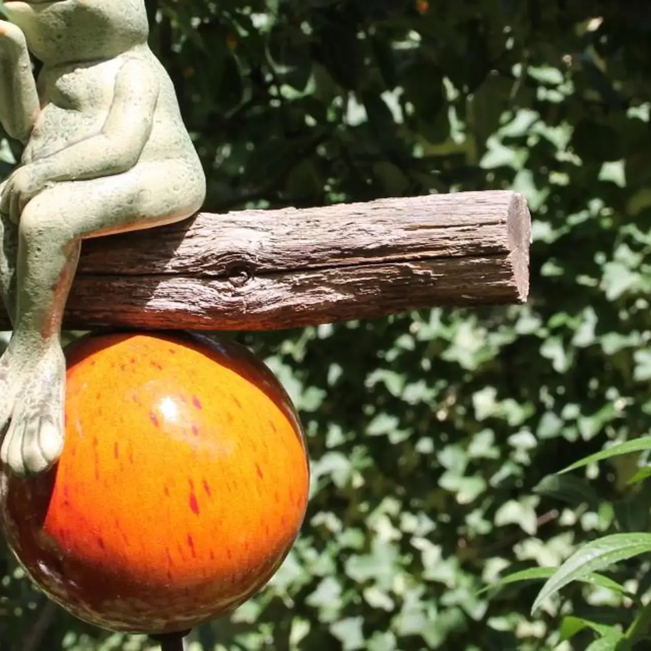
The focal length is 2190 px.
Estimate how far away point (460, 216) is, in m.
1.02
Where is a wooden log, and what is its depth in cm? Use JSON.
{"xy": [162, 269], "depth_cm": 106.4}
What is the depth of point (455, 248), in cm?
102.2
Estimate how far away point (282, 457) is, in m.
1.06
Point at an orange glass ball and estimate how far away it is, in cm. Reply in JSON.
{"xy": [162, 484], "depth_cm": 101.9}
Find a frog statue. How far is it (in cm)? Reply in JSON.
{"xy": [65, 175], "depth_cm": 102.9}
